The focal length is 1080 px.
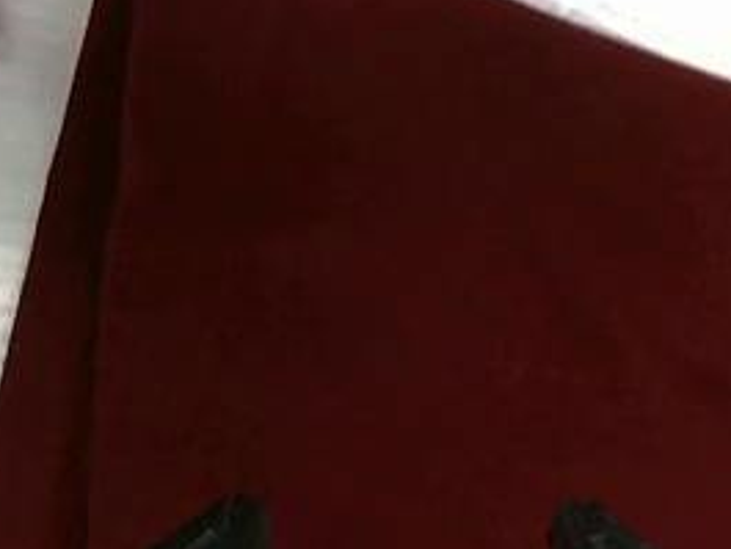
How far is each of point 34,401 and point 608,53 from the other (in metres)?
0.11

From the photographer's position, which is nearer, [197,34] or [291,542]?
[197,34]

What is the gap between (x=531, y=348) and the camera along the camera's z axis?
0.19 meters

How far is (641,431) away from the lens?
7.99 inches

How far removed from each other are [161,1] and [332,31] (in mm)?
26

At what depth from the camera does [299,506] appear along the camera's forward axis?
7.80 inches

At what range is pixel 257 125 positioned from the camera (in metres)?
0.17

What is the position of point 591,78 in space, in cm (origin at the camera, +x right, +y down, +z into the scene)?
(3.8, -3.2, 18.1)

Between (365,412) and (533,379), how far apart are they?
31 millimetres

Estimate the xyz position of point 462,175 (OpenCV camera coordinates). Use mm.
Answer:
(16, -16, 182)

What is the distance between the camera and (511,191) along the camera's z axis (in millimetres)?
184

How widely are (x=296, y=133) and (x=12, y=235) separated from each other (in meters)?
0.05

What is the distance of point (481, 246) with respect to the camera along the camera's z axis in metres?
0.19

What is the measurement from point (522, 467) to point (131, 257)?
8.1cm

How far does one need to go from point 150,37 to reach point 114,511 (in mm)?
82

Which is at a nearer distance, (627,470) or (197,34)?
(197,34)

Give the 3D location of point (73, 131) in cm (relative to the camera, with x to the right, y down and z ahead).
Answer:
(-4.4, -2.2, 17.3)

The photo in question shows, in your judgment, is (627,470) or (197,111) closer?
(197,111)

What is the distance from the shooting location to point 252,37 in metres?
0.17

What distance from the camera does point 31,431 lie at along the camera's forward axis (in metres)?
0.19

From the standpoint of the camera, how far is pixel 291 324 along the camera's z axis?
18.7 cm
